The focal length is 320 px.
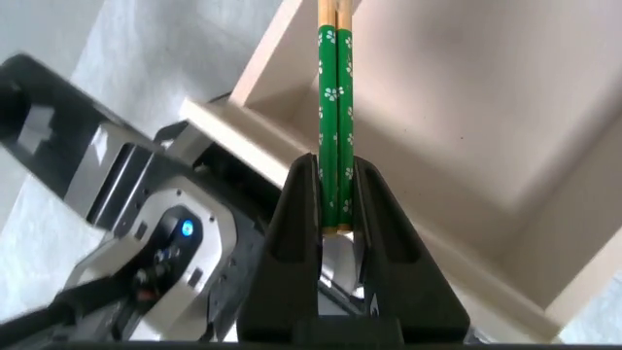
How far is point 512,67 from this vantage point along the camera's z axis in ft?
1.233

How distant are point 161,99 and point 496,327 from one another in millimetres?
1020

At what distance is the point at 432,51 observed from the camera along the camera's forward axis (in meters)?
0.399

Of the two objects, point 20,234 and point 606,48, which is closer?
point 606,48

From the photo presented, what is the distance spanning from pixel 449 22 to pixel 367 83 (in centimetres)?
12.1

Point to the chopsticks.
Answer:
(334, 126)

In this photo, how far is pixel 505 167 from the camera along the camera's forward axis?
38.2 centimetres

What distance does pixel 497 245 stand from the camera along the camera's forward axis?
0.384m

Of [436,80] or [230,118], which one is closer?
[230,118]

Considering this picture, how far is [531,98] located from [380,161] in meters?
0.189

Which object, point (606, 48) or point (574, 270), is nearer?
point (574, 270)

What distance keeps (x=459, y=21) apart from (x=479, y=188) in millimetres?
207

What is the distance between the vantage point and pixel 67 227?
118.5 cm

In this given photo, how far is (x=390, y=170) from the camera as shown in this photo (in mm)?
418

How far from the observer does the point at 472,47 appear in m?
0.387

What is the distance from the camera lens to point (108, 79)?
3.432 feet

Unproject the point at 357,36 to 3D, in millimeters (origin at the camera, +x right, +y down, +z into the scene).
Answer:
(64, -183, 424)

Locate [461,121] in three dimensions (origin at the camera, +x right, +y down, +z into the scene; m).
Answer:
(0.188, -0.065, 0.393)
